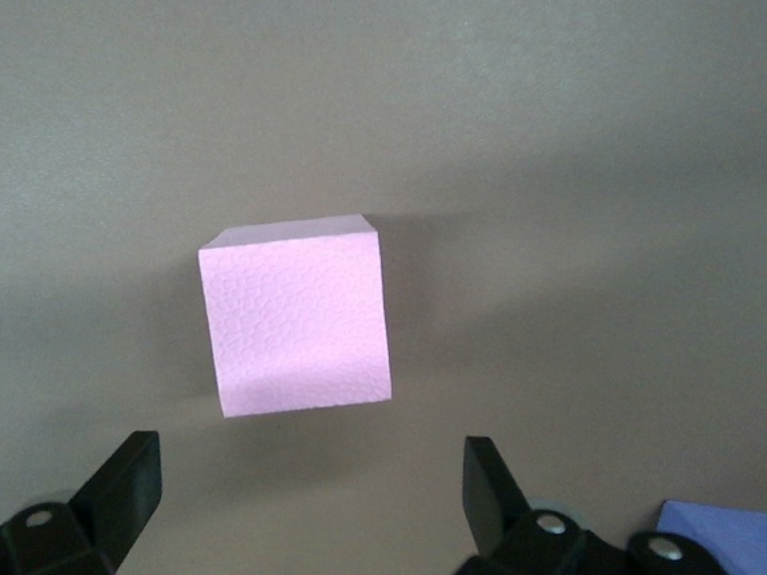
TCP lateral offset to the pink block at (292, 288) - left 7 mm
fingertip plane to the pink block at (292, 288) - 9 mm
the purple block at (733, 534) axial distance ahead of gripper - 74 mm
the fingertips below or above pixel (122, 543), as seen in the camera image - above
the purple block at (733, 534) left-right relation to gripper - right
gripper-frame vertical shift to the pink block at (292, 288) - up 55 mm
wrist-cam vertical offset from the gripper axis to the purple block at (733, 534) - down 72 mm
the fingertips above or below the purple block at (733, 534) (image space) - above
